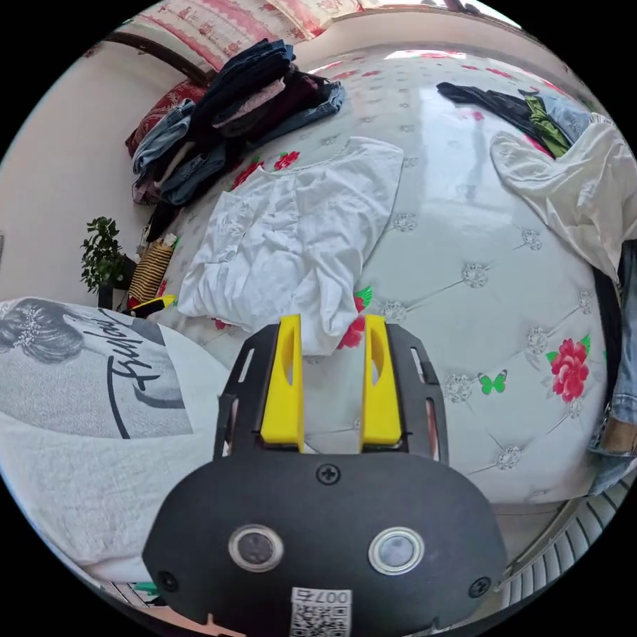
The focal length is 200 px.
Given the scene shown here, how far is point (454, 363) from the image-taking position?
190 mm

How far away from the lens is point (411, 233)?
24.4 cm

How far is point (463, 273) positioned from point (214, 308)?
399 mm

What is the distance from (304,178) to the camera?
35.1 cm

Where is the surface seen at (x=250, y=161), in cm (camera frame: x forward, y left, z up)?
(53.7, 23.6, 53.9)

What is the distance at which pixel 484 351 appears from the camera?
0.177 m

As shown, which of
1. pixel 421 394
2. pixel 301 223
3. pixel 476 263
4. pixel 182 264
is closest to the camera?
pixel 421 394

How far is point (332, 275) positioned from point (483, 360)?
0.205 metres

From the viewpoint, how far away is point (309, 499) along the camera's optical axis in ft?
0.123

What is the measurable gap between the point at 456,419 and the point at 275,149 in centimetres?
76.8

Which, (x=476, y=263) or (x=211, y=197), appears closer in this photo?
(x=476, y=263)

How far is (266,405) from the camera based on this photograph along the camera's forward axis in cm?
6.9

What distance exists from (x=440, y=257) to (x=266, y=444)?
0.268 m

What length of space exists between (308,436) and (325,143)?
0.612 m

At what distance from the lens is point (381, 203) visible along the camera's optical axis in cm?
25.1

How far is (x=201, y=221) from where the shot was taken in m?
0.584

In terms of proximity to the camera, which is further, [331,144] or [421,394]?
[331,144]

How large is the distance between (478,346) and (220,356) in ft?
1.416

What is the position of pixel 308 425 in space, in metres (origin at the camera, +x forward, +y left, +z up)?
(0.253, 0.015, -0.149)

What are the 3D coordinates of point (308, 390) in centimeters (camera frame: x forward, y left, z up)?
(26.6, 1.4, -9.9)

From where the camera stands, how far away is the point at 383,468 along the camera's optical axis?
1.70 inches

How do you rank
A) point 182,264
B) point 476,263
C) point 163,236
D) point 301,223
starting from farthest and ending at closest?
1. point 163,236
2. point 182,264
3. point 301,223
4. point 476,263

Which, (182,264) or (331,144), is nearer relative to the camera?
(331,144)
